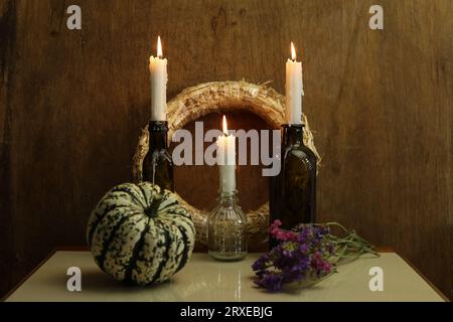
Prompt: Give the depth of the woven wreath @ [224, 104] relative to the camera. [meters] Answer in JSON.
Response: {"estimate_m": 1.50}

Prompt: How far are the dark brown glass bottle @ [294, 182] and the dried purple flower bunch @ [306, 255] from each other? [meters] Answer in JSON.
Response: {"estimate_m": 0.19}

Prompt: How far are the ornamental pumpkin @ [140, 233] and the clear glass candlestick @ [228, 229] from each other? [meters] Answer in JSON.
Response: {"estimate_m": 0.20}

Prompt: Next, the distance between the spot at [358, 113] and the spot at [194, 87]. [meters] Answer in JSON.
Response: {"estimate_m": 0.26}

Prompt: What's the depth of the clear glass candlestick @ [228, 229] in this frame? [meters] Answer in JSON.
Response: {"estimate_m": 1.39}

